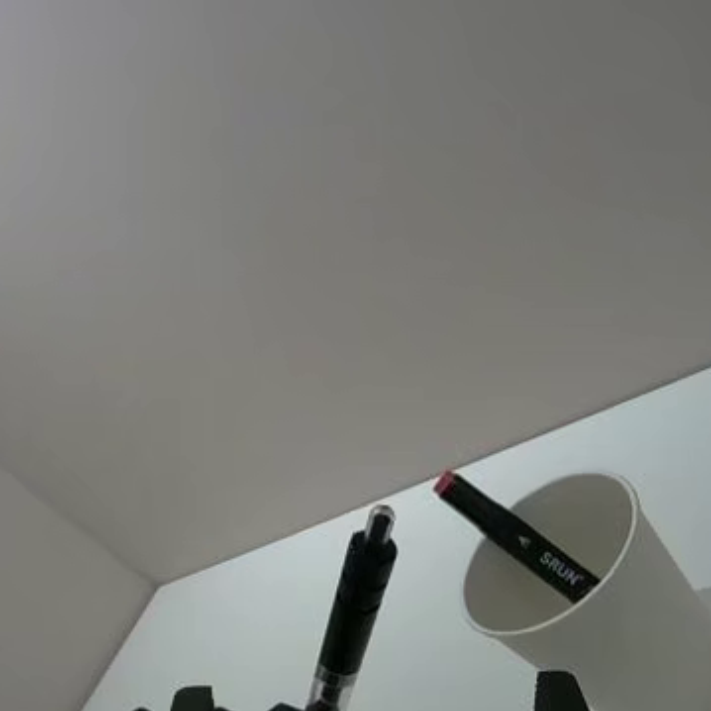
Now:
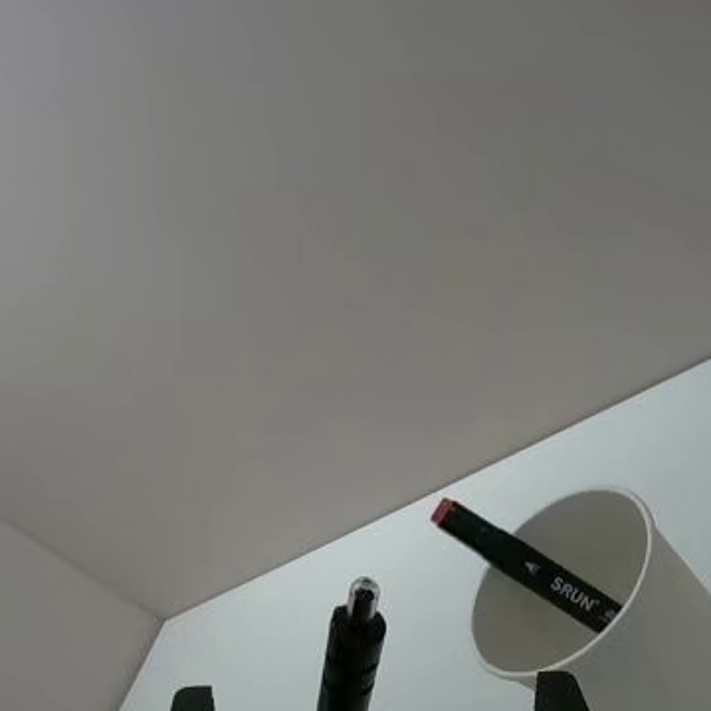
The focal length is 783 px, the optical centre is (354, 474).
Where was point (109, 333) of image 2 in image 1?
[132, 300]
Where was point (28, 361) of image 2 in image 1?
[49, 321]
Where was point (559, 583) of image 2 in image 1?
[548, 557]
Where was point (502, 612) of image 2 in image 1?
[492, 580]
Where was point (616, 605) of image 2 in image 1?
[596, 579]
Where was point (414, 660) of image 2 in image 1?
[402, 635]
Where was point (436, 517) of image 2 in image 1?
[438, 488]
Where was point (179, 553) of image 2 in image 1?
[177, 522]
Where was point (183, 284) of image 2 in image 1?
[208, 258]
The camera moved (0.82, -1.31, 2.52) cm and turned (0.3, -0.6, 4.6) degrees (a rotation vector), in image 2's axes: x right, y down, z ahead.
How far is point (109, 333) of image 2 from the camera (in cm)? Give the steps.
Same point in image 1: (132, 300)
Lens distortion: small
Corrected for the turn = (132, 300) rotated by (-0.3, 0.6, -4.6) degrees = (128, 323)
Disparity in x = 128 - 109 = 19 px
Pixels from centre = 128 - 354 = -226 px
Depth = (focal length * move right - pixels from centre * move ahead) / disparity = (783 * 0.82 - (-226) * 2.52) / 19 = (642.06 - (-569.52)) / 19 = 1211.58 / 19 = 63.8 cm
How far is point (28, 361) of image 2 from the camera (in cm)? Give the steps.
Same point in image 1: (49, 321)
Lens distortion: small
Corrected for the turn = (49, 321) rotated by (-0.3, 0.6, -4.6) degrees = (48, 350)
Disparity in x = 48 - 28 = 20 px
Pixels from centre = 48 - 354 = -306 px
Depth = (focal length * move right - pixels from centre * move ahead) / disparity = (783 * 0.82 - (-306) * 2.52) / 20 = (642.06 - (-771.12)) / 20 = 1413.18 / 20 = 70.7 cm
